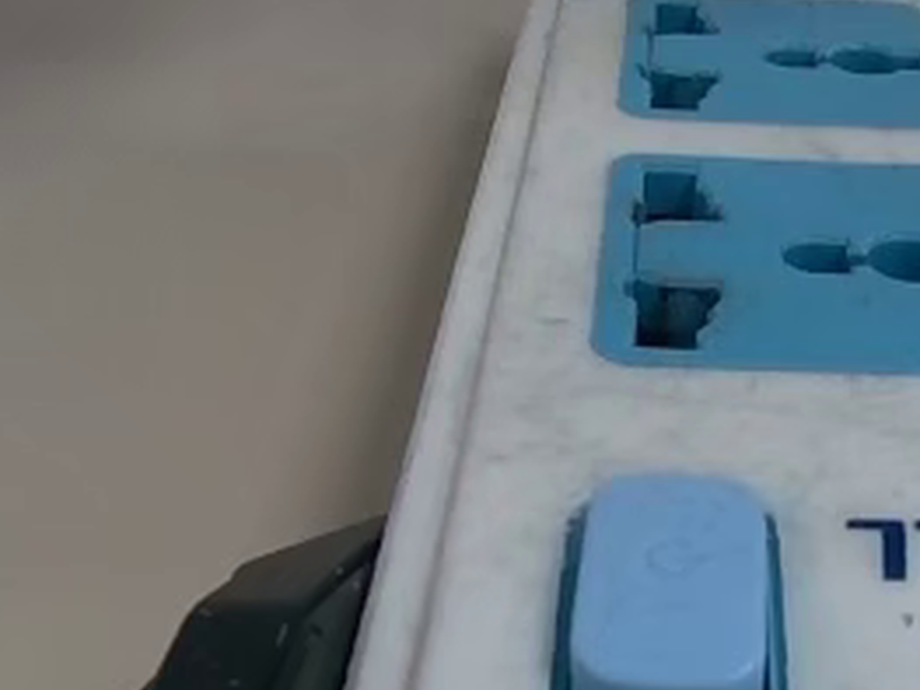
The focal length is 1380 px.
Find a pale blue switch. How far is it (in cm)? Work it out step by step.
Position in the image: (673, 611)
Endpoints: (571, 607), (771, 607)
Size in the image = 771 - 571 = 200 px
Real size ≈ 1.1 cm
Depth = focal length × real size / size in the image = 1380 × 1.1 / 200 = 7.6 cm
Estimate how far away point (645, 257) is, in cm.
11.2
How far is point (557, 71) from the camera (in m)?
0.14
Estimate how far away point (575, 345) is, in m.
0.10
